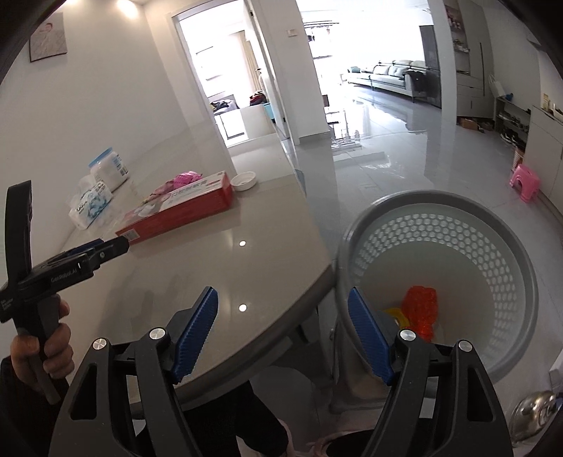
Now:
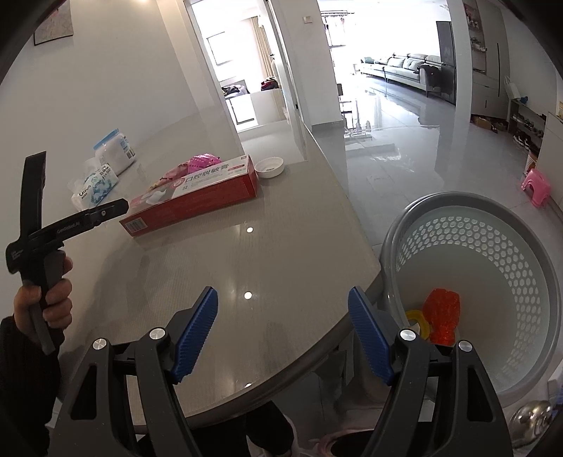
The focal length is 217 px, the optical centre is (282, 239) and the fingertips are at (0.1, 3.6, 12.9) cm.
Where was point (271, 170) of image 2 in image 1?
[244, 183]
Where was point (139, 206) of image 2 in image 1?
[132, 219]
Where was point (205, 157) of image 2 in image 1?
[189, 174]
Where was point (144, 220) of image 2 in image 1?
[137, 231]
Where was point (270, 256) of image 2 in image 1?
[240, 258]
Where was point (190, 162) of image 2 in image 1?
[176, 179]
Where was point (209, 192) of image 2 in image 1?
[190, 205]
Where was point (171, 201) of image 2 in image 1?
[159, 214]
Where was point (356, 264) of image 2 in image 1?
[310, 260]
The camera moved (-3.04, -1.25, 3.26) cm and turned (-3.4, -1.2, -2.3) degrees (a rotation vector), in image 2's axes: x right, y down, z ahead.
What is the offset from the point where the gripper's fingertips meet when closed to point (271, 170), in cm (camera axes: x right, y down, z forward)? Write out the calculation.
In image 1: (244, 183)
Lens distortion: small
Without the rotation = (244, 183) rotated by (3.4, 1.2, 2.3) degrees = (251, 168)
Shift in x = 251 - 271 = -20 px
Pixels from centre = 251 - 282 = -31 px
Depth = (focal length * move right - pixels from centre * move ahead) / shift = (217 * (-3.04) - (-31) * 3.26) / (-20) = (-659.68 - (-101.06)) / (-20) = -558.62 / (-20) = 27.9 cm
Right of the camera ≈ -1.6 cm
Down from the camera ≈ -9.3 cm
From the fingertips = (right, down, depth) - fingertips = (-1.6, -9.3, 27.9) - (0.1, 3.6, 12.9) = (-1.7, -12.9, 15.0) cm
Between the fingers? no
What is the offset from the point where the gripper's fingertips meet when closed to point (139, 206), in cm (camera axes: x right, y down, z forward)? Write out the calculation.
In image 1: (132, 219)
Lens distortion: too large to triangulate
Estimated depth ≈ 25.4 cm
Right of the camera ≈ -20.2 cm
Down from the camera ≈ -4.7 cm
From the fingertips = (right, down, depth) - fingertips = (-20.2, -4.7, 25.4) - (0.1, 3.6, 12.9) = (-20.3, -8.3, 12.5) cm
Between the fingers? no
